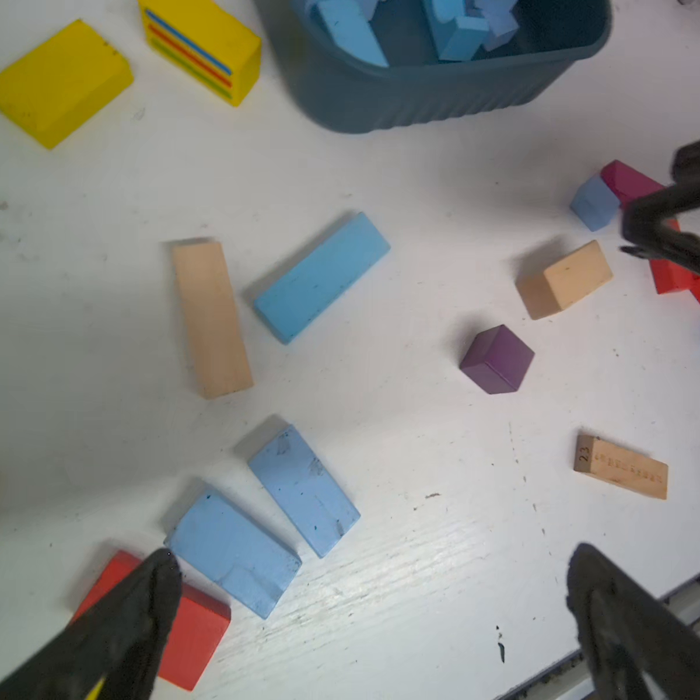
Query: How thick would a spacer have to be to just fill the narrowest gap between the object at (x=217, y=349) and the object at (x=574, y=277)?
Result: Approx. 195 mm
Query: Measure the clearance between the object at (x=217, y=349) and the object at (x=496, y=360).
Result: Approx. 130 mm
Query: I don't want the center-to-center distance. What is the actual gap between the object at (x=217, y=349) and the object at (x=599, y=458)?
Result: Approx. 227 mm
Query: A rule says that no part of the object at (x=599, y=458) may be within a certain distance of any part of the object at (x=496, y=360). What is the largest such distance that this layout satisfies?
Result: Approx. 77 mm
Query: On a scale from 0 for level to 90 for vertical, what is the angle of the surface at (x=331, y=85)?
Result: Approx. 82 deg
